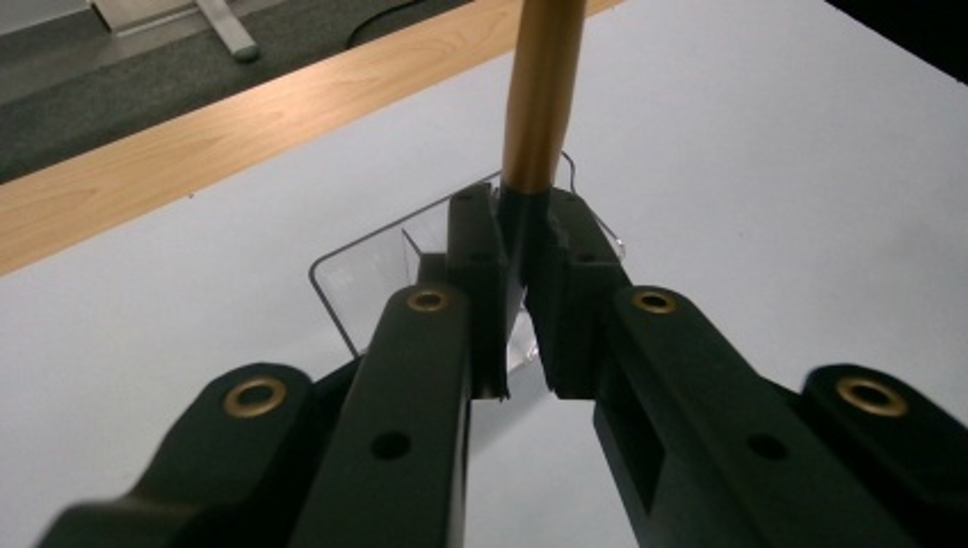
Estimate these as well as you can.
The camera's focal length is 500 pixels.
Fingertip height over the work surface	18.1 cm
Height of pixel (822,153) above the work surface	0.0 cm
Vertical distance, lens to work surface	27.2 cm
